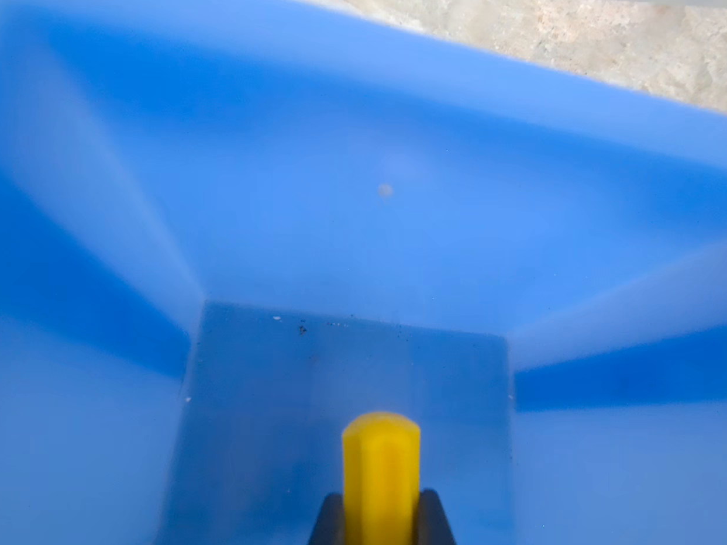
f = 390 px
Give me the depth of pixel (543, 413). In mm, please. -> Estimated at 137 mm.
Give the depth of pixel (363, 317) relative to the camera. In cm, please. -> 15.4 cm, roughly.
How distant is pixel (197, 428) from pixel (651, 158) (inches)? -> About 5.7 in, straight-line.
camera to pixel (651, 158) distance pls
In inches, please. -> Pixel (651, 158) sits about 2.6 in away.
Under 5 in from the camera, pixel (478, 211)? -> yes
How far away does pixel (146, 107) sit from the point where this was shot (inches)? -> It's about 2.5 in away.
